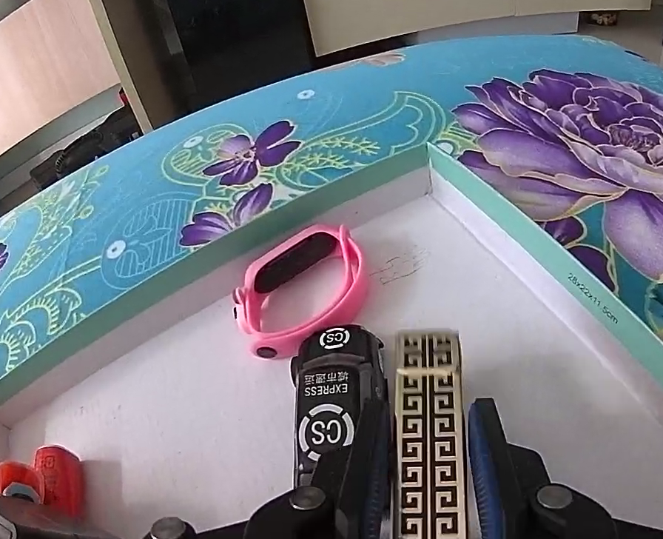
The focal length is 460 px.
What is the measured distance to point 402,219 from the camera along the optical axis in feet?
0.746

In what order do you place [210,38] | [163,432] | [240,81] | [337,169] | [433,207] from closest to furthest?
[163,432] < [433,207] < [337,169] < [210,38] < [240,81]

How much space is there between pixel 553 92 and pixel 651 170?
9.9 centimetres

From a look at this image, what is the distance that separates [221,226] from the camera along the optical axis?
26.2cm

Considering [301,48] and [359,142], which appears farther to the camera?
[301,48]

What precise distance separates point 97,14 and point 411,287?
899 millimetres

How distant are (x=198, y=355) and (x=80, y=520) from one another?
98 millimetres

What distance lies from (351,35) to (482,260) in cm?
119.1

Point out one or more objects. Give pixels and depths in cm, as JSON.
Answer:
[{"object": "white tray", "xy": [588, 283], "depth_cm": 14.6}, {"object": "lighter", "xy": [430, 452], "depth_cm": 10.3}]

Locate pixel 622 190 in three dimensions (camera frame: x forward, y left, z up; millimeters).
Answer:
(204, -153, 45)

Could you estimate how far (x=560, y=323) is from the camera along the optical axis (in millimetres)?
166

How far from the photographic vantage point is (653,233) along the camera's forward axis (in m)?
0.180

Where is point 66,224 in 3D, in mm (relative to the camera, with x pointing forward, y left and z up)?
(310, 209, 37)

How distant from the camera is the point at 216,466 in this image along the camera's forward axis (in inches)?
6.48

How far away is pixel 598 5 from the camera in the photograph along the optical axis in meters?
1.219

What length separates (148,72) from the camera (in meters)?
1.004

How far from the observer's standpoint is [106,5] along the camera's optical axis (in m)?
0.734

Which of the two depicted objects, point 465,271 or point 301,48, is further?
point 301,48
